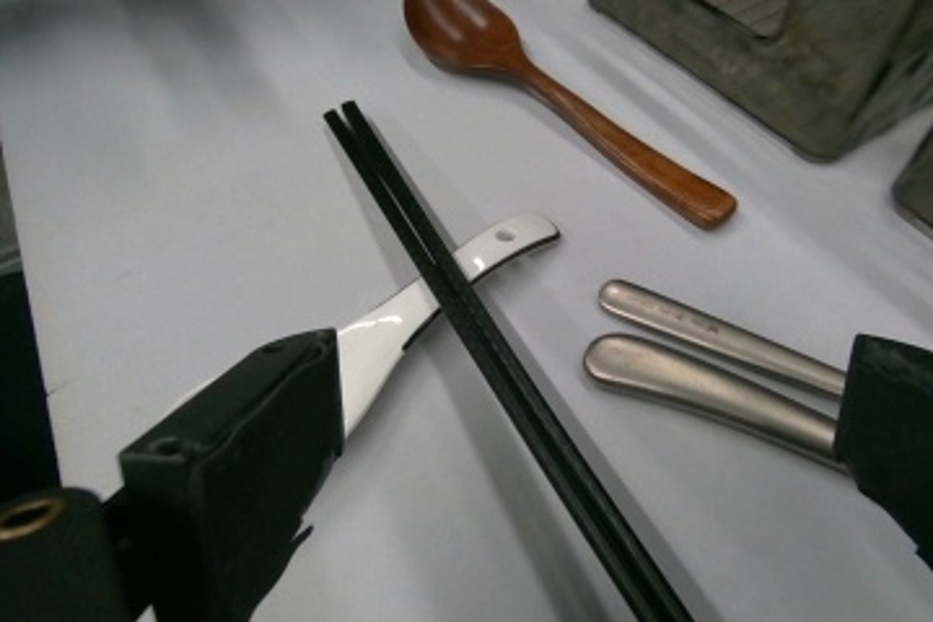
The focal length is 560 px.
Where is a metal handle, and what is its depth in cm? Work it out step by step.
Location: (633, 364)
Edges: (712, 419), (729, 373)
Apparent size = √((729 - 712)² + (419 - 373)²) = 49 px
Actual size ≈ 1.4 cm
Distance = focal length × actual size / apparent size = 560 × 1.4 / 49 = 16.0 cm
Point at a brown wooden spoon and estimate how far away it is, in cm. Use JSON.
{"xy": [465, 32], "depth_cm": 24.1}
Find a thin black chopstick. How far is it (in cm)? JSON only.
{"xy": [633, 568], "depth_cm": 13.4}
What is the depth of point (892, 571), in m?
0.133
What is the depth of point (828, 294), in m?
0.175
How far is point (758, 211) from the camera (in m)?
0.195
